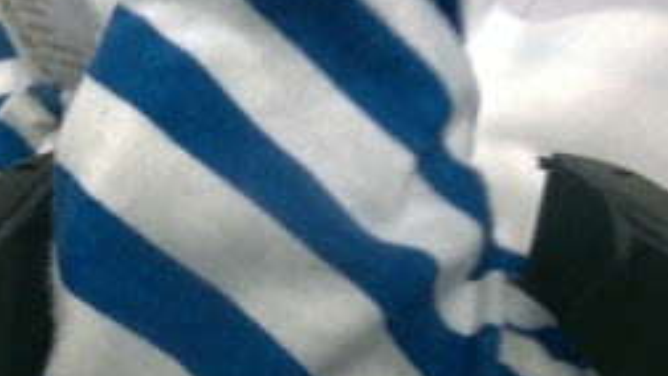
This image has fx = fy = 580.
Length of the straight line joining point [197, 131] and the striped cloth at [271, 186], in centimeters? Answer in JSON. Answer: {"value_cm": 1.0}
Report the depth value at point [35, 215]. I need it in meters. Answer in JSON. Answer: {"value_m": 0.069}
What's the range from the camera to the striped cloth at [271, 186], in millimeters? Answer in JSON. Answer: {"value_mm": 61}
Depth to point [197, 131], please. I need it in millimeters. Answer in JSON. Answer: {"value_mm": 61}
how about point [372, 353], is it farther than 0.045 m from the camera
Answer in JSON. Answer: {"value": true}
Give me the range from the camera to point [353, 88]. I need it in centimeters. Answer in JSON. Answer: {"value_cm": 6.7}
